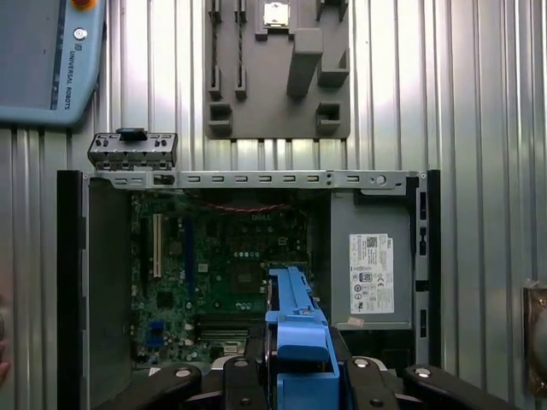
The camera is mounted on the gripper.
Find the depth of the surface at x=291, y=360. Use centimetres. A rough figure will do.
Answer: Approximately 11 centimeters.
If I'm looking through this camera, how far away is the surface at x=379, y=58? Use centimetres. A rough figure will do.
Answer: 49 centimeters.
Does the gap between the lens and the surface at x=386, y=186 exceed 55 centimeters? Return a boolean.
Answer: false
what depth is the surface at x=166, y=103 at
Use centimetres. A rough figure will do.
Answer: 49 centimeters from the camera.
